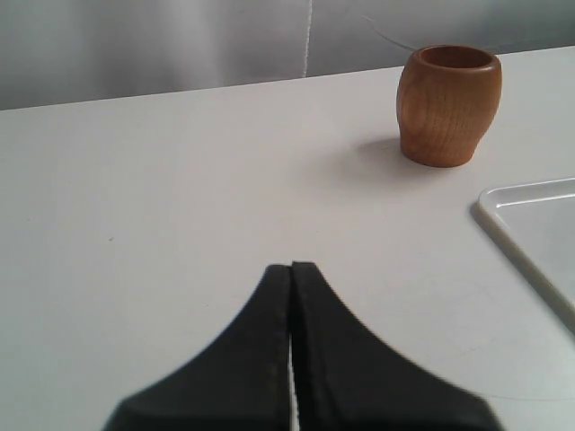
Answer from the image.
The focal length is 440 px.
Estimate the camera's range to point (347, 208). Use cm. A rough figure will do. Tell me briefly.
From where the picture was taken, point (347, 208) is about 41 centimeters away.

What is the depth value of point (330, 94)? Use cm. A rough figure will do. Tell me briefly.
From the lens, point (330, 94) is about 60 centimeters away.

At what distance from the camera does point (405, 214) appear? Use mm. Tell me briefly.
The distance from the camera to point (405, 214) is 392 millimeters.

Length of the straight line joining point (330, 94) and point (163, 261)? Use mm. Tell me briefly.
The direct distance between point (330, 94) and point (163, 261) works out to 332 millimeters.

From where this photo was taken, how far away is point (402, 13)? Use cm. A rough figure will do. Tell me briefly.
The z-distance from the camera to point (402, 13) is 68 centimeters.

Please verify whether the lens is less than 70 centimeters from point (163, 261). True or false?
True

